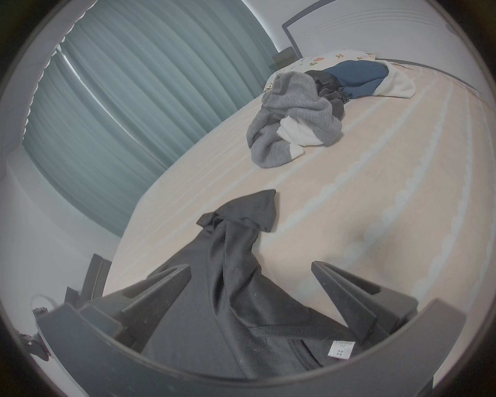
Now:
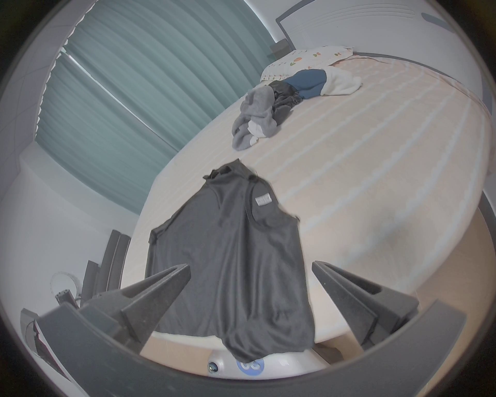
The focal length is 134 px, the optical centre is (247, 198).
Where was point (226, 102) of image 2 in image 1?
[225, 115]
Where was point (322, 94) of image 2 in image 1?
[375, 95]
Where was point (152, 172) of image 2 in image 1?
[138, 191]
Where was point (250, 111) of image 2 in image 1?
[289, 101]
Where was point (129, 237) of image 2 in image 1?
[110, 262]
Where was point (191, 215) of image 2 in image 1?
[179, 296]
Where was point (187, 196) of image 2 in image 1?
[171, 243]
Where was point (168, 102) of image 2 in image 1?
[159, 112]
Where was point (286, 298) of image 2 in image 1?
out of view
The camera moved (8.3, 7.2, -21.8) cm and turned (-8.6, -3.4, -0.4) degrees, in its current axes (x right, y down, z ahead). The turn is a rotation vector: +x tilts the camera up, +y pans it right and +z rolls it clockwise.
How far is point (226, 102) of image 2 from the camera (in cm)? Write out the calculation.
Same point in image 1: (225, 115)
Lens distortion: too large to triangulate
Estimated depth: about 128.6 cm
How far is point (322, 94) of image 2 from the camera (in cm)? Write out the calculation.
Same point in image 1: (375, 95)
Lens distortion: too large to triangulate
Estimated depth: about 35.5 cm
